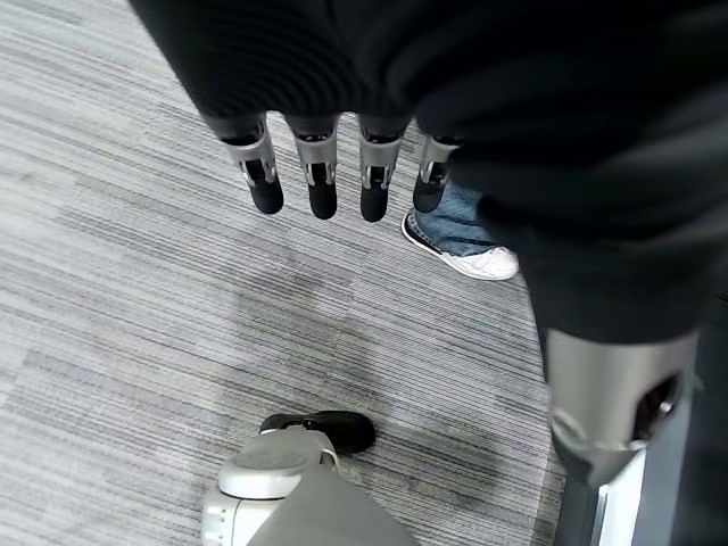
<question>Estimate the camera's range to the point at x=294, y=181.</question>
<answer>665 millimeters.</answer>
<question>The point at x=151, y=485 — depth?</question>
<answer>551 millimeters.</answer>
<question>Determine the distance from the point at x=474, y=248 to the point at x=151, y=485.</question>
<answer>647 millimeters.</answer>
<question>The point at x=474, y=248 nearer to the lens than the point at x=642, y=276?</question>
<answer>Nope.</answer>
